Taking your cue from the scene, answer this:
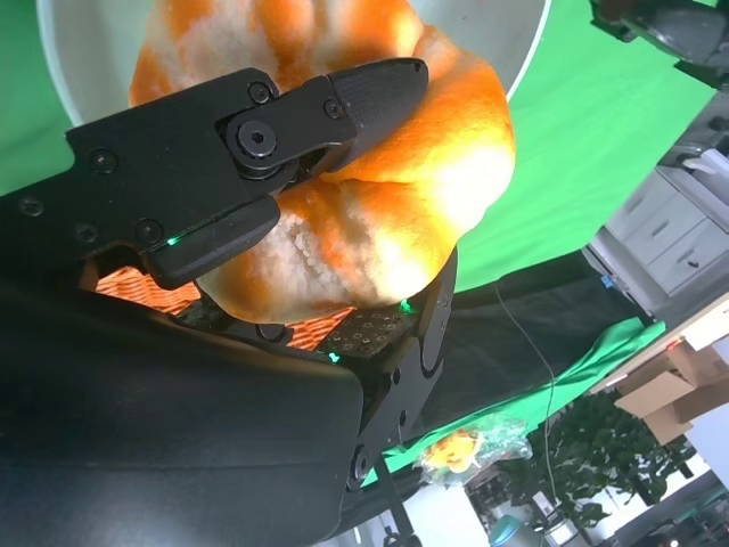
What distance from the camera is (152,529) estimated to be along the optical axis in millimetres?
53

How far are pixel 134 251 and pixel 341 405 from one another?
4.2 centimetres

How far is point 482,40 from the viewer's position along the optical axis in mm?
229

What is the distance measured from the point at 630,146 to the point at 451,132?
0.503 metres

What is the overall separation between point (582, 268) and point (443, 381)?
1.760 feet

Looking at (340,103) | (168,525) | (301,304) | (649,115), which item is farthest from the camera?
(649,115)

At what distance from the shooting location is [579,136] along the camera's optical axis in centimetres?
44.6

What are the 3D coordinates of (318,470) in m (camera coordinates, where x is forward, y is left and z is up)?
(0.073, 0.008, -0.033)

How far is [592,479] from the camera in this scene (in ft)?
13.953

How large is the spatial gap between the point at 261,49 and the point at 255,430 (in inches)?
3.27

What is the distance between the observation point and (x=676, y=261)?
1.943m

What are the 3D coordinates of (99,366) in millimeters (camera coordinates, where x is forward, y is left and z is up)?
(52, 32, -11)

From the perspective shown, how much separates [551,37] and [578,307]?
925mm

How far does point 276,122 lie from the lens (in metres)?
0.079

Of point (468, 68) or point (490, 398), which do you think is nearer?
point (468, 68)

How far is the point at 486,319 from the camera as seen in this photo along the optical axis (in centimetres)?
106.5

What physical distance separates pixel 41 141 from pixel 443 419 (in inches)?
33.06

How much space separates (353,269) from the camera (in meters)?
0.108

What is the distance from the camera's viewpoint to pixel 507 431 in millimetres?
953

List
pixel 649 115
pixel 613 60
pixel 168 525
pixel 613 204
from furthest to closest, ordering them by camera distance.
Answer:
pixel 613 204 → pixel 649 115 → pixel 613 60 → pixel 168 525

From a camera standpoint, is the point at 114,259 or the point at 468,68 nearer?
the point at 114,259

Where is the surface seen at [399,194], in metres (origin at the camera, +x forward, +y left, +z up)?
(0.108, -0.007, 0.019)
